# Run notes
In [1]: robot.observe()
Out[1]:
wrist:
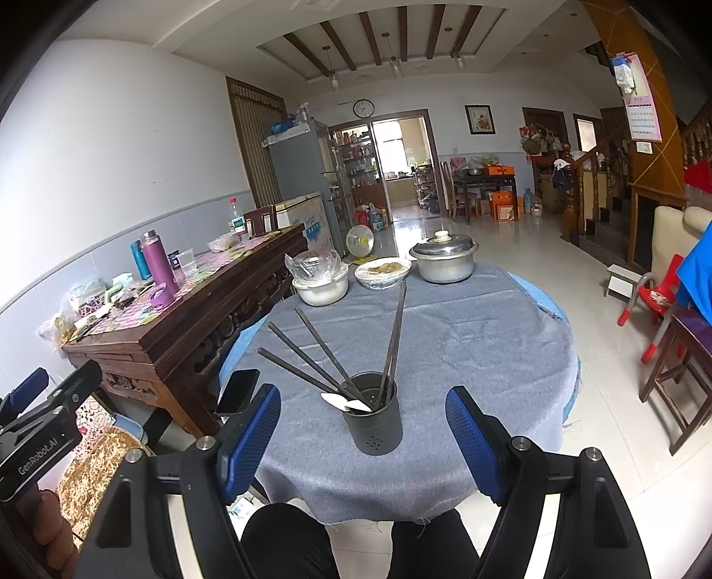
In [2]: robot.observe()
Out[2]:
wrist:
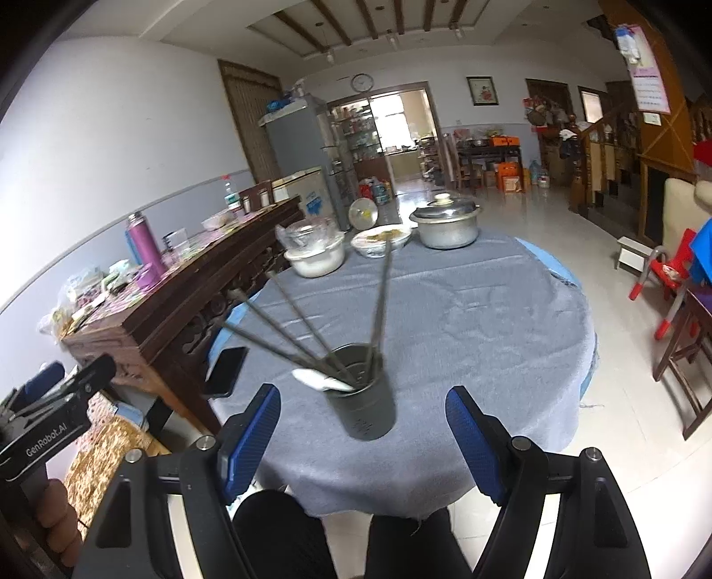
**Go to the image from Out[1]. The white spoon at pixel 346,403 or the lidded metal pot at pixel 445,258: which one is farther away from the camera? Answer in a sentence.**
Of the two, the white spoon at pixel 346,403 and the lidded metal pot at pixel 445,258, the farther is the lidded metal pot.

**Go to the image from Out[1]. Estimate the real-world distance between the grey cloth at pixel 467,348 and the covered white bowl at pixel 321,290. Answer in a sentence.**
The grey cloth at pixel 467,348 and the covered white bowl at pixel 321,290 sit about 45.4 centimetres from each other.

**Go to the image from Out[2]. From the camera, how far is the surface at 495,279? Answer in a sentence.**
The photo places the surface at 495,279 at a depth of 53.8 centimetres.

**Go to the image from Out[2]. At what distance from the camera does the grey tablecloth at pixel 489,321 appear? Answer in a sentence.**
The range from the camera to the grey tablecloth at pixel 489,321 is 43.9 centimetres.

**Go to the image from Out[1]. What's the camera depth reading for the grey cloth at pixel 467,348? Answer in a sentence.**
The range from the camera to the grey cloth at pixel 467,348 is 52.0 centimetres.

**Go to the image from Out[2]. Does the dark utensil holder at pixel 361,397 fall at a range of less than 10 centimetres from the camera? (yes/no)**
no

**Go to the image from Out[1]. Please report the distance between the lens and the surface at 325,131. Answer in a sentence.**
Seen from the camera, the surface at 325,131 lies at a depth of 299.0 centimetres.

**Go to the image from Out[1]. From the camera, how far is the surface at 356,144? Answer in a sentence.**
The range from the camera to the surface at 356,144 is 421.1 centimetres.

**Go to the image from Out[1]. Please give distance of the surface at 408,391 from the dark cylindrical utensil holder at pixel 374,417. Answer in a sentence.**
The actual distance between the surface at 408,391 and the dark cylindrical utensil holder at pixel 374,417 is close to 16.1 centimetres.

